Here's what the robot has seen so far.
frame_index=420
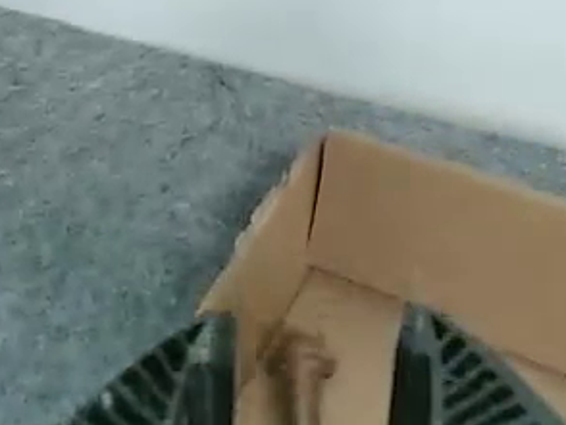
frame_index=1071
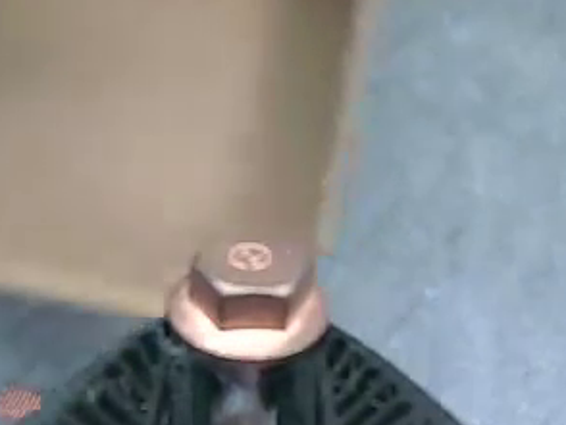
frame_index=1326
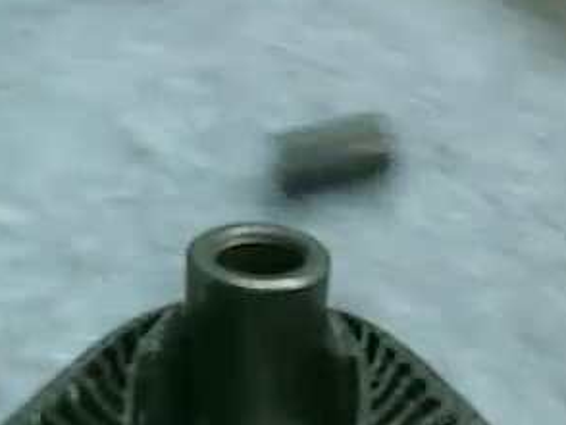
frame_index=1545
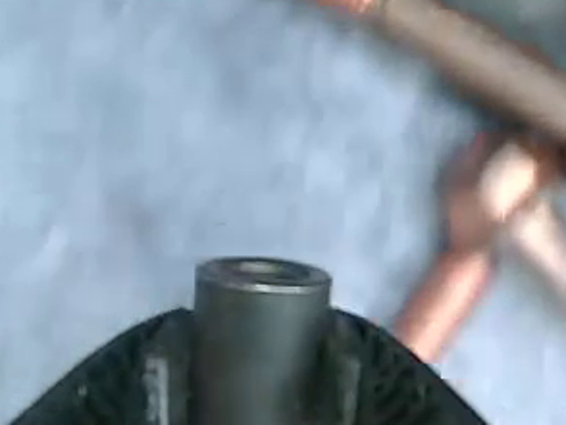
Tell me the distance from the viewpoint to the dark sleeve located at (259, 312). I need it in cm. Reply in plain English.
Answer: Relative to the camera, the dark sleeve located at (259, 312) sits at a depth of 10.6 cm.
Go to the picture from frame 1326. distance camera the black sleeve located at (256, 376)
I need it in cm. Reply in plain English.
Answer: The camera sees the black sleeve located at (256, 376) at a depth of 10.9 cm.
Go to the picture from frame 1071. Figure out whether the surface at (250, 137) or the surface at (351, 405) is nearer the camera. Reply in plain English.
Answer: Comparing how far the surface at (351, 405) and the surface at (250, 137) are from the camera, the nearer is the surface at (351, 405).
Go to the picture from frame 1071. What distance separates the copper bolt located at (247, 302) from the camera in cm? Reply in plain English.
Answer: The copper bolt located at (247, 302) is at a depth of 10.5 cm.
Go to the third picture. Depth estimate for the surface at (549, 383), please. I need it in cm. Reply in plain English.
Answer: The surface at (549, 383) has a depth from the camera of 21.2 cm.
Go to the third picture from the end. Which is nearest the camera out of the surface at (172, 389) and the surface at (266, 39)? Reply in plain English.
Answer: Measured from the camera, the closer of the surface at (172, 389) and the surface at (266, 39) is the surface at (172, 389).
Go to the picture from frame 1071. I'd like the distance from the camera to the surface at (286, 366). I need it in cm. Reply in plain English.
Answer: The surface at (286, 366) is at a depth of 10.9 cm.
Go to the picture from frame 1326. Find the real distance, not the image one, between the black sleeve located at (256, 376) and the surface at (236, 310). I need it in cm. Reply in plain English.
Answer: As the crow flies, the black sleeve located at (256, 376) to the surface at (236, 310) is 1.0 cm.
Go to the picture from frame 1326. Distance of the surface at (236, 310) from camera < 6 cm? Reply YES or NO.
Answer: NO
